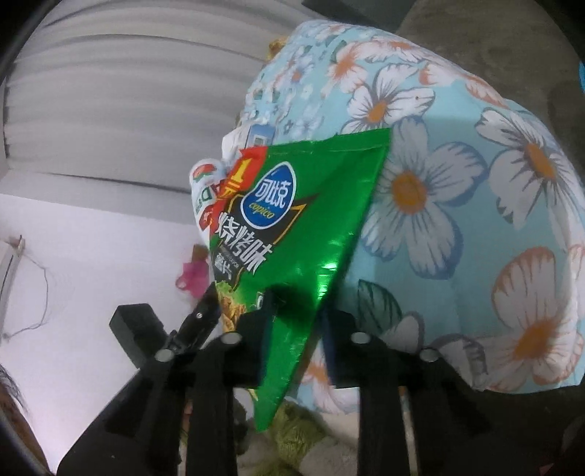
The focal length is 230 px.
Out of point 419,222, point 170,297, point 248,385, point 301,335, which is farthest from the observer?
point 170,297

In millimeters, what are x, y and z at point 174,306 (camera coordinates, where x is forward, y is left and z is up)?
(1219, 775, -394)

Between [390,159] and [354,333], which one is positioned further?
[390,159]

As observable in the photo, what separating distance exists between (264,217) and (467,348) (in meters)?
0.15

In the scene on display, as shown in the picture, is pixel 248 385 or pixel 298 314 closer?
pixel 248 385

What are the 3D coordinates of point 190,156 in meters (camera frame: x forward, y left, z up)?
(1.117, 0.623, 0.501)

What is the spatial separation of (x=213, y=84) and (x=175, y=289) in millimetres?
1178

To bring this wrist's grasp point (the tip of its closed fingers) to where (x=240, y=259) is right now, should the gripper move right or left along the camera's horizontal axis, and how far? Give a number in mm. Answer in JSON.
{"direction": "left", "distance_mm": 44}

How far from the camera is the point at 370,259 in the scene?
11.6cm

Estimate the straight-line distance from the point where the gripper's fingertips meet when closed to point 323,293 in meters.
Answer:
0.02

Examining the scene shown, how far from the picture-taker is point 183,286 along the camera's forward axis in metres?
1.21

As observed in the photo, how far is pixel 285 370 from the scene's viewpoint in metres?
0.12

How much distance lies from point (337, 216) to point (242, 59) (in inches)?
43.92

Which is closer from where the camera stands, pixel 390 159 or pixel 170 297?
pixel 390 159

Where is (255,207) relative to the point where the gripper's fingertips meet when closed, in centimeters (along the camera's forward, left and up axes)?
(3.9, 3.4, 6.4)

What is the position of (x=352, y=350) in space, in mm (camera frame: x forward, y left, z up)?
(72, -19, -38)

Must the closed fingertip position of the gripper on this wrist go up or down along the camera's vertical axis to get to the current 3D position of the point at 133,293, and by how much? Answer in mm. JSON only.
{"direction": "down", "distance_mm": 266}

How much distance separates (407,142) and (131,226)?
1355mm

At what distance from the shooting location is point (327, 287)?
0.11m

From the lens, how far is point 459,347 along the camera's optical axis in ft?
0.23

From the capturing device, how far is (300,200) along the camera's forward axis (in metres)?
0.14

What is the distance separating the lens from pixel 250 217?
0.17 m

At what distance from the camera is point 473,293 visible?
0.07 meters

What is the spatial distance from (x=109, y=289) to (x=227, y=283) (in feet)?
4.50

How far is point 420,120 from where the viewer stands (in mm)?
97

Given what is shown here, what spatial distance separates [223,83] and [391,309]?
3.873 feet

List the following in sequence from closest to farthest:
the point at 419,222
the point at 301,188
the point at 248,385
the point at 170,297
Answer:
the point at 248,385 < the point at 419,222 < the point at 301,188 < the point at 170,297
